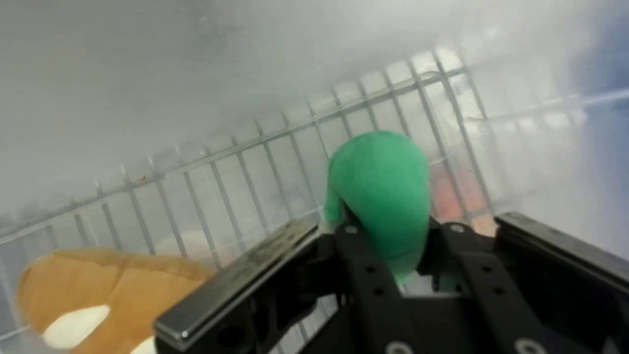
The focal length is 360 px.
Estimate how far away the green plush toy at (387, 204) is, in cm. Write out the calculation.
Actual span: about 4.3 cm
Edge pixels: (325, 199), (430, 209)
Span in pixels = sqrt((430 - 325)^2 + (209 - 199)^2) = 105 px
Depth = focal length * actual span / span in pixels = 360 * 4.3 / 105 = 14.7 cm
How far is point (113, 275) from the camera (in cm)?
19.4
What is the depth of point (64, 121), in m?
0.240
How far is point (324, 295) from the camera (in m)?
0.105
